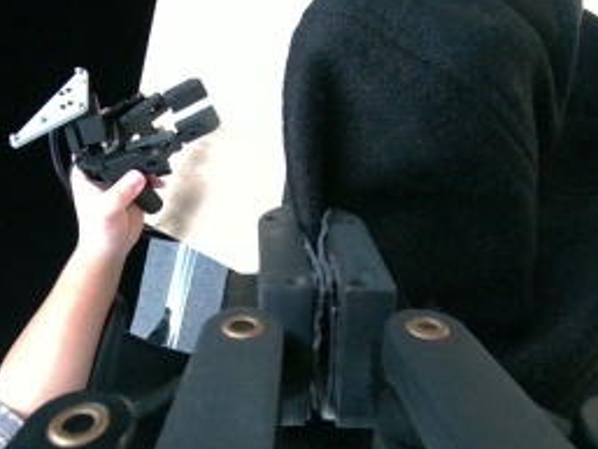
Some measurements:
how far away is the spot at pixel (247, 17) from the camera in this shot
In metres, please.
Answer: Close to 0.524 m.
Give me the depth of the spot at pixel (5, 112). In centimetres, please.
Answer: Roughly 116.8 cm.
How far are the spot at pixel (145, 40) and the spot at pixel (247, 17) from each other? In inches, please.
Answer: Around 38.2 in, point to point.
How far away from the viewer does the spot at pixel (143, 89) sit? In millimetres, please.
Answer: The spot at pixel (143, 89) sits about 673 mm away.
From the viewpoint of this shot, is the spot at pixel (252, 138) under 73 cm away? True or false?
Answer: true
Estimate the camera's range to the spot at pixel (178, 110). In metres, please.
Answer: Its depth is about 0.497 m.
